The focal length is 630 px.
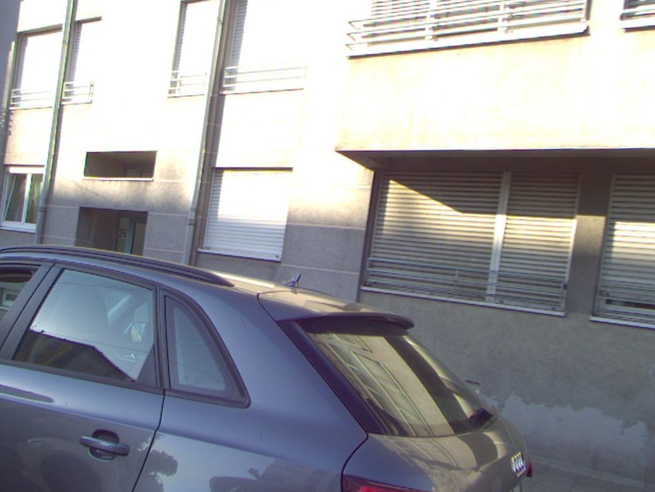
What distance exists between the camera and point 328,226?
8753 millimetres

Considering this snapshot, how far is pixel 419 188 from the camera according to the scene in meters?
8.34

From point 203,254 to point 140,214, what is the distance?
1.78m

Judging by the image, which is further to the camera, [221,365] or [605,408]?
[605,408]

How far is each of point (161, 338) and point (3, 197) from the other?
1229 centimetres

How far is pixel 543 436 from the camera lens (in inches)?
281

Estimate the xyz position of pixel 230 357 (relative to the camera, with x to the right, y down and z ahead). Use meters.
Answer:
(-0.49, 0.54, 3.06)

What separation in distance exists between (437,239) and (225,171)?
145 inches

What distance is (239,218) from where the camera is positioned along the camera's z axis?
974 cm

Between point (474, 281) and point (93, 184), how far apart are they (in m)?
7.20

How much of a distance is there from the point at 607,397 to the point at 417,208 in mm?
3074

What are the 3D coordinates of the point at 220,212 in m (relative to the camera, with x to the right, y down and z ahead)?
(-1.71, -0.51, 9.94)

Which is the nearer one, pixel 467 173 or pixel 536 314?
pixel 536 314

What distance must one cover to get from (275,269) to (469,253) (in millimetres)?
2813

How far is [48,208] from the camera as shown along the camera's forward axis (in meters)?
11.9

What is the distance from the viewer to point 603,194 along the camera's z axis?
23.6 feet

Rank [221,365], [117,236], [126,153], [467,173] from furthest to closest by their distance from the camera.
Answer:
[117,236], [126,153], [467,173], [221,365]

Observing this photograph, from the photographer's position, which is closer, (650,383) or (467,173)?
(650,383)

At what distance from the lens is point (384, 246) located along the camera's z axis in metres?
8.45

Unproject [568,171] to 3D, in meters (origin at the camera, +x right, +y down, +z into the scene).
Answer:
(2.69, -0.79, 7.42)

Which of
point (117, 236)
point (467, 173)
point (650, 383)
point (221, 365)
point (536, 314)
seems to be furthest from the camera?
point (117, 236)

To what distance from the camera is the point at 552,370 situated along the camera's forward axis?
23.5ft

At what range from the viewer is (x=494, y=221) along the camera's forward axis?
7815 mm
